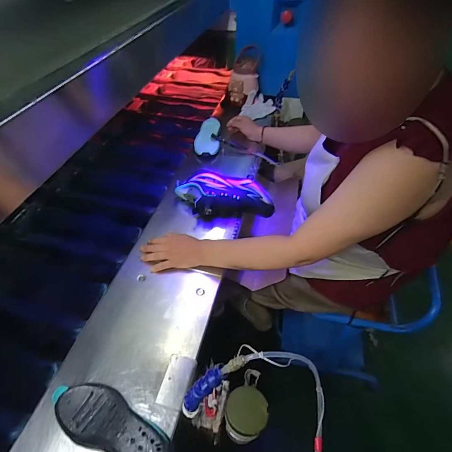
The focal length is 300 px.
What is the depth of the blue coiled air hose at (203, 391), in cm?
45.1
